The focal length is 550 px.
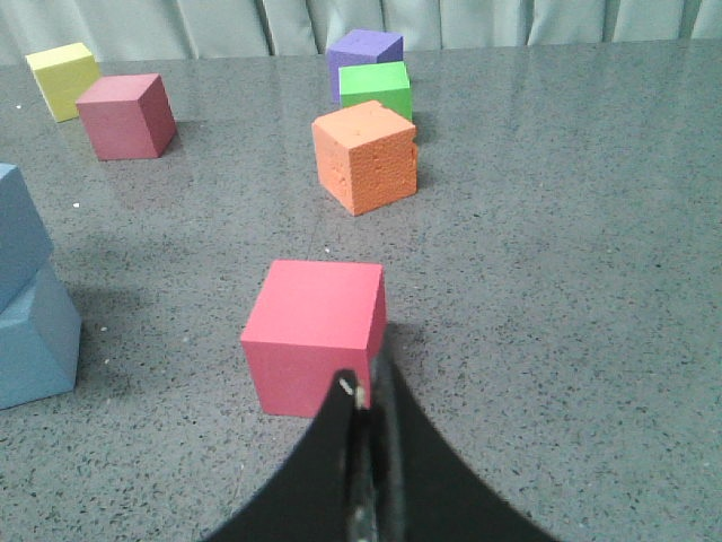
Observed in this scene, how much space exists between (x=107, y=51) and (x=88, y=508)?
0.678 metres

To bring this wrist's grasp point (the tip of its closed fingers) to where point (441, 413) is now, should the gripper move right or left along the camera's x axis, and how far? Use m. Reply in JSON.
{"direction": "right", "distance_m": 0.042}

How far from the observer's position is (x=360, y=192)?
430 millimetres

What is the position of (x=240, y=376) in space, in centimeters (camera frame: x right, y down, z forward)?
(-6.8, 6.9, 32.6)

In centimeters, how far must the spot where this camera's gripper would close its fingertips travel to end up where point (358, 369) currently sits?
15.1

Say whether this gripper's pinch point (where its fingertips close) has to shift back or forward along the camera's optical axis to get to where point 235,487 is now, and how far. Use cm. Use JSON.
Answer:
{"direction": "forward", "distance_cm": 15.7}

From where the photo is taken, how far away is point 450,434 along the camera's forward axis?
28.6 centimetres

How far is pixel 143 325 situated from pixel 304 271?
0.435ft

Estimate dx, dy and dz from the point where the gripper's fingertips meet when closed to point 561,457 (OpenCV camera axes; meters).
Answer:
(0.096, 0.065, 0.155)

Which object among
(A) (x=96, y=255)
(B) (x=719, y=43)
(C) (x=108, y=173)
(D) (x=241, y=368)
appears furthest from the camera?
(B) (x=719, y=43)

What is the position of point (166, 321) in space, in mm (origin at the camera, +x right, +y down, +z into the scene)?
(-126, 42, 367)

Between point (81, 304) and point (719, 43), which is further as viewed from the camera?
point (719, 43)

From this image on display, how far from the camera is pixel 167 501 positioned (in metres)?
0.271

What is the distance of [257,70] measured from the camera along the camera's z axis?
0.701 metres

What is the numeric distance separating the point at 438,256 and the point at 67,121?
47.0cm

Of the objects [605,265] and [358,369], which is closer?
[358,369]

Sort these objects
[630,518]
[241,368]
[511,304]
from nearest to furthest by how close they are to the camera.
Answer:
[630,518], [241,368], [511,304]

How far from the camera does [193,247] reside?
1.395 ft

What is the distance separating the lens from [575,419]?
0.941ft

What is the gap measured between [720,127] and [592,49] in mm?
216

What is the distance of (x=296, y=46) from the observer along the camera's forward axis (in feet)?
2.396

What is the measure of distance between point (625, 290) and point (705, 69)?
15.21 inches

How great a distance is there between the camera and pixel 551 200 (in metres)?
0.437

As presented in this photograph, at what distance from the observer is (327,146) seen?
435mm

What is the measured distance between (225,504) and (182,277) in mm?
180

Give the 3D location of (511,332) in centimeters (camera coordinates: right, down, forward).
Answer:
(9.3, 4.5, 33.5)

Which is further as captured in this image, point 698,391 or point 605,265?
point 605,265
